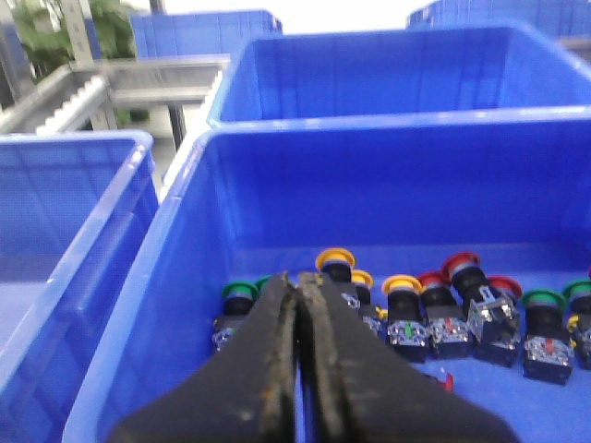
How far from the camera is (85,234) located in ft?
1.050

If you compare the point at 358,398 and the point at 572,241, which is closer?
the point at 358,398

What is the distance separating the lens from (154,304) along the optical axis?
0.289 metres

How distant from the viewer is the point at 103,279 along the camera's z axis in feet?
1.052

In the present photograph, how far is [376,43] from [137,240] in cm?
50.2

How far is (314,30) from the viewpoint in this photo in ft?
2.340

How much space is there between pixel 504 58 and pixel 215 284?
0.566 metres

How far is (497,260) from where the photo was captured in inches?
19.41

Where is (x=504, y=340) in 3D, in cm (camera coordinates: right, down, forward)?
(17.7, 11.8, 38.8)

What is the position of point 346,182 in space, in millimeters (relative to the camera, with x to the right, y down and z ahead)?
(53, -20, 476)

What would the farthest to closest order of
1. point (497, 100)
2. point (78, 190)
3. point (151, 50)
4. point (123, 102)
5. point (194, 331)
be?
point (151, 50)
point (123, 102)
point (497, 100)
point (78, 190)
point (194, 331)

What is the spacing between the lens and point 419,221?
502mm

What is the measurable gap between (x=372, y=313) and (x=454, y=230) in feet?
0.489

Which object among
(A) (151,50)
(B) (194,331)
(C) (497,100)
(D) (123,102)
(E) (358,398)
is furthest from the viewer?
(A) (151,50)

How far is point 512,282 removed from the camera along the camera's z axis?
1.393 feet

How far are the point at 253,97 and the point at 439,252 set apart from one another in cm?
35.7

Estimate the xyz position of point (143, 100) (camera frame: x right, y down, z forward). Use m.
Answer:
(-0.346, -0.229, 1.031)

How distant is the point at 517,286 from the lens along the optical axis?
422 millimetres

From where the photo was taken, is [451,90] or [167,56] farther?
[167,56]

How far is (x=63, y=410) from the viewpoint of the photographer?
0.953ft

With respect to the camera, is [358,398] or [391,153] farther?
[391,153]

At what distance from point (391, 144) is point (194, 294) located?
0.235m

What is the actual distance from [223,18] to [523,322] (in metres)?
1.051
